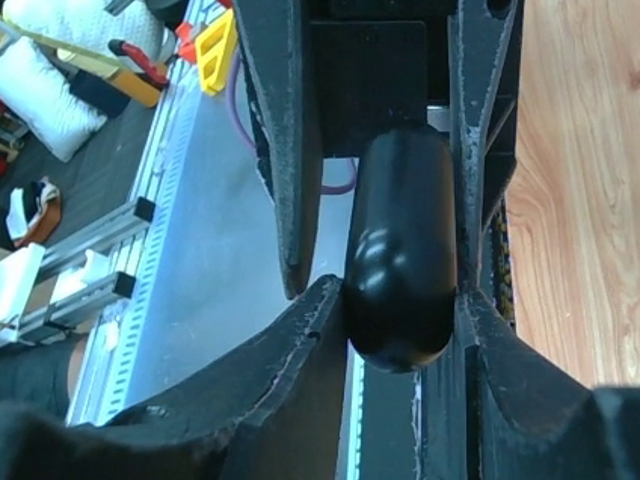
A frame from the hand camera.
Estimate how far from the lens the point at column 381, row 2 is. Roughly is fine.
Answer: Maybe 201 mm.
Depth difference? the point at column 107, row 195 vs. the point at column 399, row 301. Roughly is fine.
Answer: It's 3370 mm deeper.
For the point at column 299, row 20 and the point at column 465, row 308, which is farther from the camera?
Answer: My answer is the point at column 299, row 20.
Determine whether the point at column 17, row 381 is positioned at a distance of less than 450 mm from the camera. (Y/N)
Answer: N
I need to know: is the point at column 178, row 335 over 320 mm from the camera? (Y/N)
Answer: Y
